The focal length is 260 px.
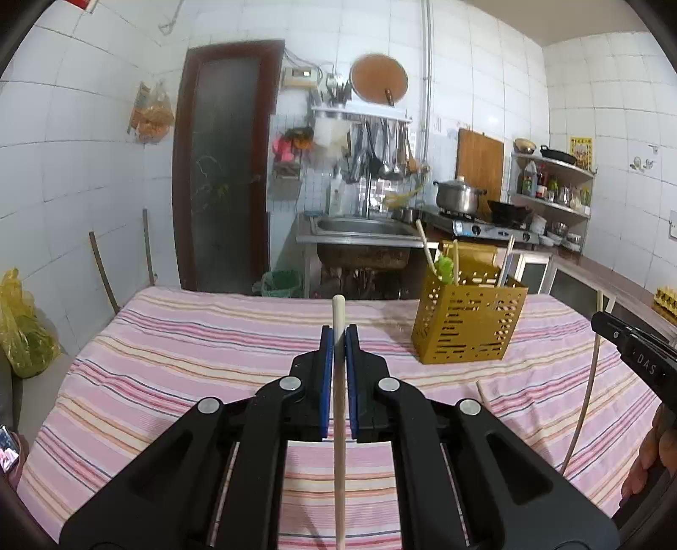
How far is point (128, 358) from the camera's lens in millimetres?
263

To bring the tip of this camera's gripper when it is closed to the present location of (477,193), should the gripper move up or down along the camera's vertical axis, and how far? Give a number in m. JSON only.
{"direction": "up", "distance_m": 0.440}

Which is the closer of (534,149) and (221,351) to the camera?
(221,351)

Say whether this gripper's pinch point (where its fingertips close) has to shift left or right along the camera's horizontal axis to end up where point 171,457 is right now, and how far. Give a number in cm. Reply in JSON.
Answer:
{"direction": "left", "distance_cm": 4.0}

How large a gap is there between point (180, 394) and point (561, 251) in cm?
207.0

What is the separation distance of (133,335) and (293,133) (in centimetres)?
129.7

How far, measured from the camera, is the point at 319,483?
177 mm

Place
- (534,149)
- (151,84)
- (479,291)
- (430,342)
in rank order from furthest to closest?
(534,149) > (151,84) > (430,342) > (479,291)

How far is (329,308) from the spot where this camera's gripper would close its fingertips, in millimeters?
348

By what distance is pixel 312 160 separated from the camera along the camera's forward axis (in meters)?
1.432

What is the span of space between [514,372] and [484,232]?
1.059 metres

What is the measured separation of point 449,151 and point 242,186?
1.363m

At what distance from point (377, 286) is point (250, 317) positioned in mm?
1154

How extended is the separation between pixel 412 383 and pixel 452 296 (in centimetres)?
12.4

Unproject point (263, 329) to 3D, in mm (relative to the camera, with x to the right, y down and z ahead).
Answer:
(-119, 95, 398)

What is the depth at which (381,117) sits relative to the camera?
4.439ft

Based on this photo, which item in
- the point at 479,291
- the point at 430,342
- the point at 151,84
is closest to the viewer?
the point at 479,291

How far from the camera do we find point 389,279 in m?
1.493

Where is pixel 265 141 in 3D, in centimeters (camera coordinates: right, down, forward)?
(-43.2, -75.4, 136.5)

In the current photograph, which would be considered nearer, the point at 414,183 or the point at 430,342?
the point at 430,342

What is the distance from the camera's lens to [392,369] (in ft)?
1.107

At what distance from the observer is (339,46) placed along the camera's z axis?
3.877ft

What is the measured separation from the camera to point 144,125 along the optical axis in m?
1.058

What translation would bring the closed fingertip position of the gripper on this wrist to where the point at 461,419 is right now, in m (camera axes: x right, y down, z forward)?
(0.033, 0.005, -0.075)

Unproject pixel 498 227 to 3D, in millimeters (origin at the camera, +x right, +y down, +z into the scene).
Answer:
(877, -232, 1229)

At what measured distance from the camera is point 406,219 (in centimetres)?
151.2

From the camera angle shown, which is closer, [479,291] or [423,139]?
[479,291]
